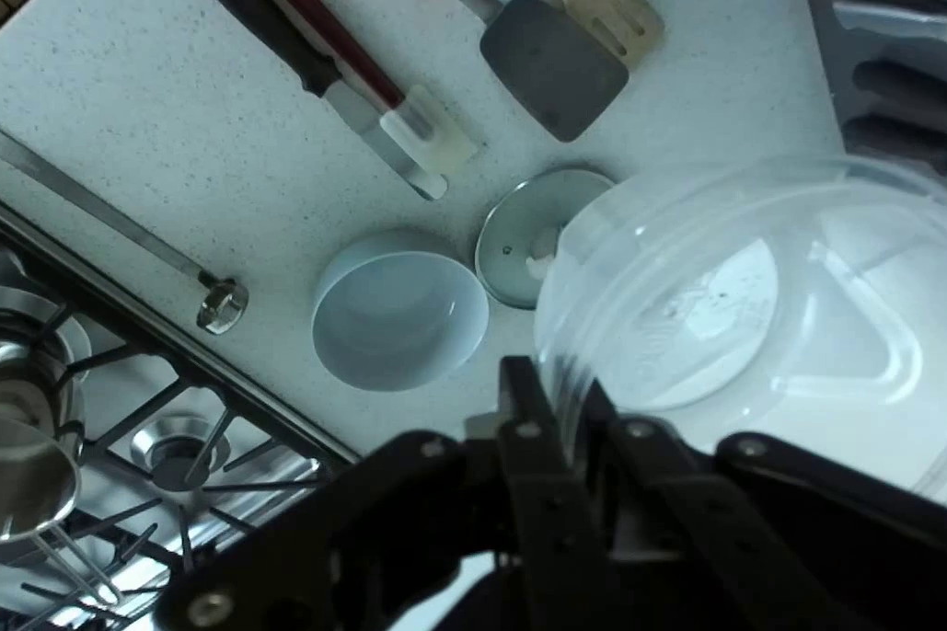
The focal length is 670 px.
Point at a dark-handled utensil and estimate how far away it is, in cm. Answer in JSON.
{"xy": [918, 97], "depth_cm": 54.4}
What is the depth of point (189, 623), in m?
0.082
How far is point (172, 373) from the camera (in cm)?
71.4
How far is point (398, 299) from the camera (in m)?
0.719
